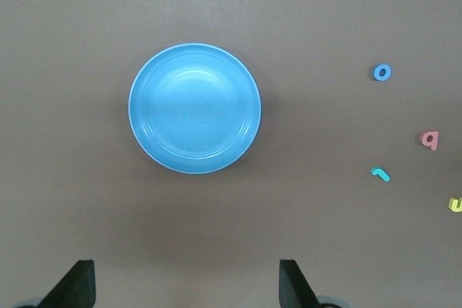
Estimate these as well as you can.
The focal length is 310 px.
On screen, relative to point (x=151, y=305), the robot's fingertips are higher.
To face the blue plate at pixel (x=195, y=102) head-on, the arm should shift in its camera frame up.
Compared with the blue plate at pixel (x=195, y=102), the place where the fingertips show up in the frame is lower.
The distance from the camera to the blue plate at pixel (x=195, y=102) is 19.0in.
